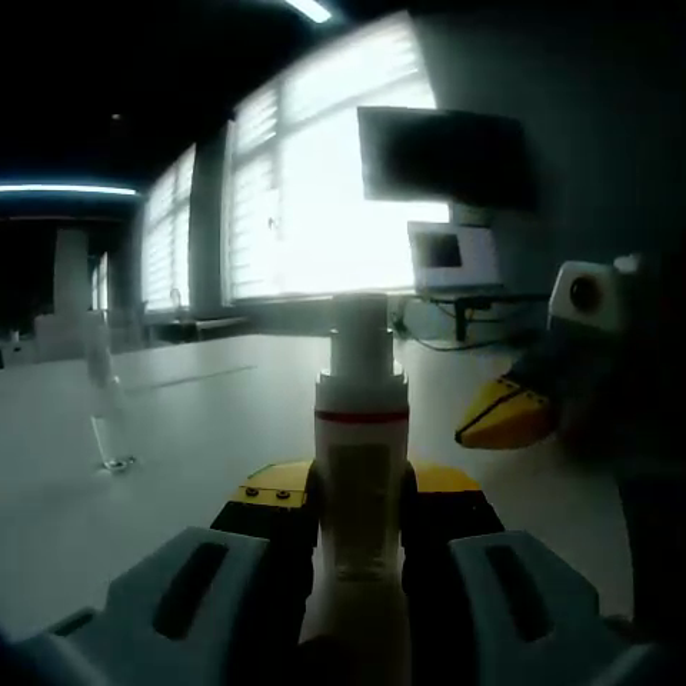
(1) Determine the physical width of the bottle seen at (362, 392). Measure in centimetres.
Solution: 2.7 cm
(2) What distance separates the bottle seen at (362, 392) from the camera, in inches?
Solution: 3.3 in
